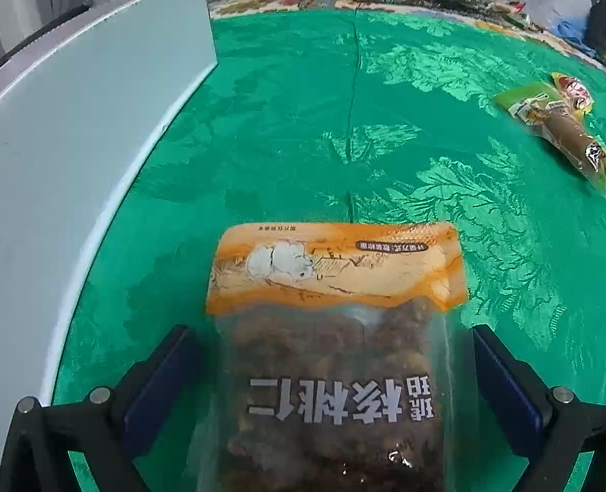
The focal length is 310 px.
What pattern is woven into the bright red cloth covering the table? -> The cloth is actually green, not red, and it has a leafy floral pattern.
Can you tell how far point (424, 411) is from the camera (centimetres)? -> about 7.3 centimetres
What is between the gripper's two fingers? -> A clear packet of brown snack pieces
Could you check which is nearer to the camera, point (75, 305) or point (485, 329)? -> point (485, 329)
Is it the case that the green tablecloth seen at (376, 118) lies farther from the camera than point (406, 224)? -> yes
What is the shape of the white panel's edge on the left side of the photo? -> The white panel's edge is a long curve.
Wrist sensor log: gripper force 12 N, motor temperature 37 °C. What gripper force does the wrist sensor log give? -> The log gives a gripper force of 12 N.
